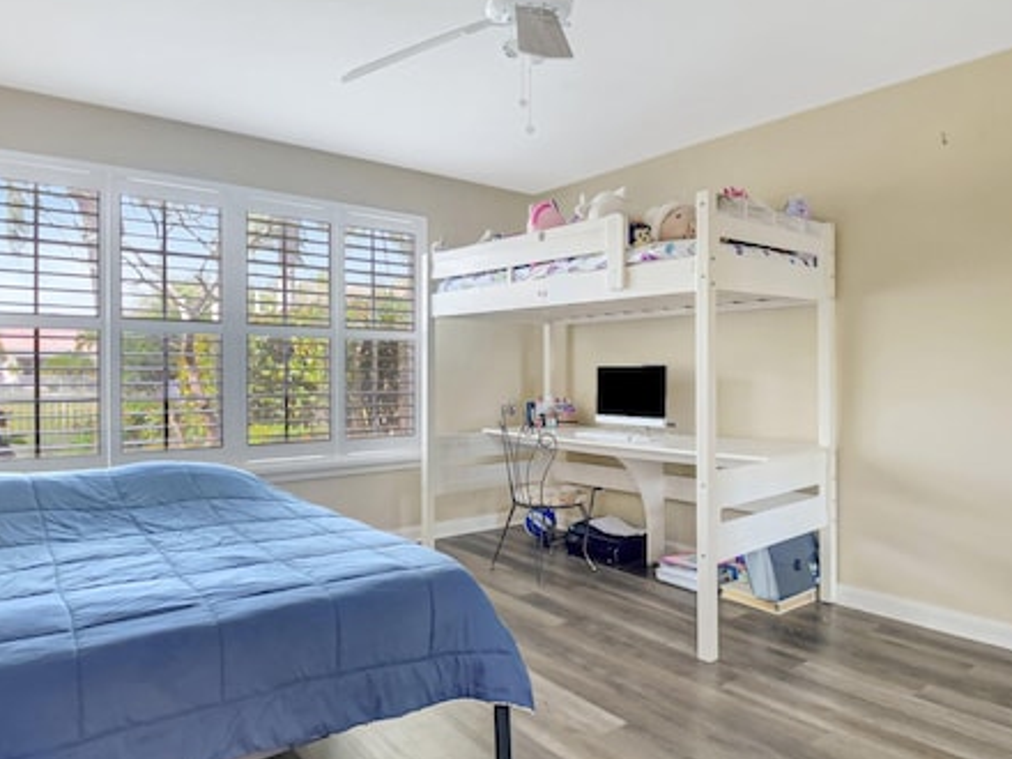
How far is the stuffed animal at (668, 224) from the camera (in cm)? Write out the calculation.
Endpoints: (646, 221), (695, 221)
Actual size ≈ 20.1 cm
Size in the image = 695 - 646 = 49 px
Focal length ≈ 720 px
Distance from the camera = focal length · actual size / size in the image = 720 · 20.1 / 49 = 295.3 cm
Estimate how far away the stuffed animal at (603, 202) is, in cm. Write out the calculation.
Endpoints: (573, 211), (625, 200)
Actual size ≈ 24.0 cm
Size in the image = √((625 - 573)² + (211 - 200)²) = 53 px
Distance from the camera = focal length · actual size / size in the image = 720 · 24.0 / 53 = 326.0 cm
